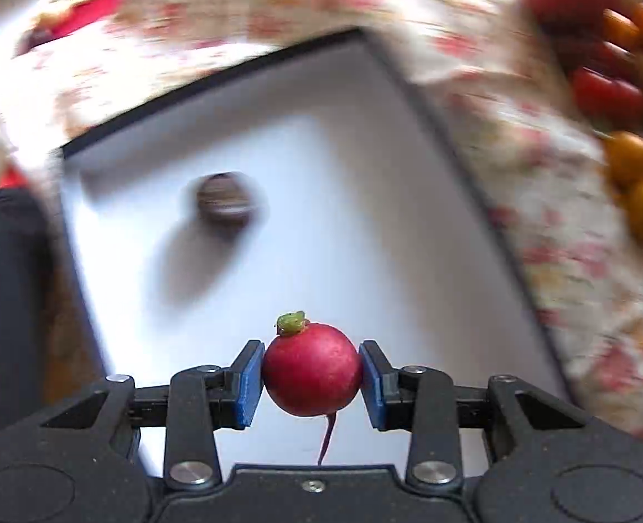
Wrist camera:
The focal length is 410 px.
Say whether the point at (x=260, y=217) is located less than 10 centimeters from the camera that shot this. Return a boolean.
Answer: False
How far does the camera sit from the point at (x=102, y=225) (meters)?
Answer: 0.237
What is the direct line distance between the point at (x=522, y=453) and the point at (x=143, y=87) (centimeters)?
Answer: 32.3
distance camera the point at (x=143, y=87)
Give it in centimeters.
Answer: 27.7
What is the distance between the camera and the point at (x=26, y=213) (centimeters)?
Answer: 23.2
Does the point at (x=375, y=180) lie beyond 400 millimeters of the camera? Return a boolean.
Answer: False
